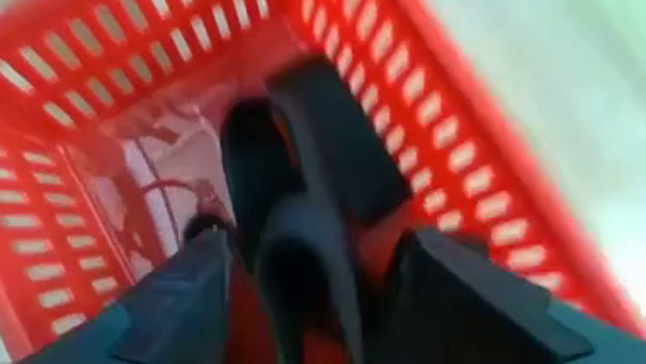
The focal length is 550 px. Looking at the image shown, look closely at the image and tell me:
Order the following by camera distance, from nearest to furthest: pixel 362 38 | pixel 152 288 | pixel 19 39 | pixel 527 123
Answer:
pixel 152 288
pixel 19 39
pixel 362 38
pixel 527 123

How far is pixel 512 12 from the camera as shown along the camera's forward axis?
0.618ft

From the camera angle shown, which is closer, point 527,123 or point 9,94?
point 9,94

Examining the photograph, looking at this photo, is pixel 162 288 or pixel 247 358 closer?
pixel 162 288

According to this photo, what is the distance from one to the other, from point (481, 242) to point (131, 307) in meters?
0.099

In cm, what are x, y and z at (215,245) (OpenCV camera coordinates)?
(-1.8, 1.1, 9.3)

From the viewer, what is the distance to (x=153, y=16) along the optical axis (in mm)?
144

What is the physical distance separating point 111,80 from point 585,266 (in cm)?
13.1

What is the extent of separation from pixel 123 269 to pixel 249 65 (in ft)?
0.247

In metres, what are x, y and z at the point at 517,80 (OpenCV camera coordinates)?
(0.063, -0.033, 0.185)

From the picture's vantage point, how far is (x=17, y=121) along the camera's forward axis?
146 mm

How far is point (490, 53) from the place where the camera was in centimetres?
18.6

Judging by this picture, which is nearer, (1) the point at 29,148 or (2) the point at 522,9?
(1) the point at 29,148

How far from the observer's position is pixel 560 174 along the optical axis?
18.2cm

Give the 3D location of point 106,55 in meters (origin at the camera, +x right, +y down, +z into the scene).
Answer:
(-0.060, -0.035, 0.146)

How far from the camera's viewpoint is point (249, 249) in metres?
0.146

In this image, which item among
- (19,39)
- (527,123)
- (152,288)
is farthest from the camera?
(527,123)

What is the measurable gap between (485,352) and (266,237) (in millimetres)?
76

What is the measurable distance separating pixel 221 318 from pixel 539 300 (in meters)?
0.049

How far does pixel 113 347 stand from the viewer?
0.059 meters

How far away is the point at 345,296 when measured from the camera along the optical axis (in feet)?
0.461

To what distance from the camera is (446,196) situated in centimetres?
15.3

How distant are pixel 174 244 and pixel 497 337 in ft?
0.383
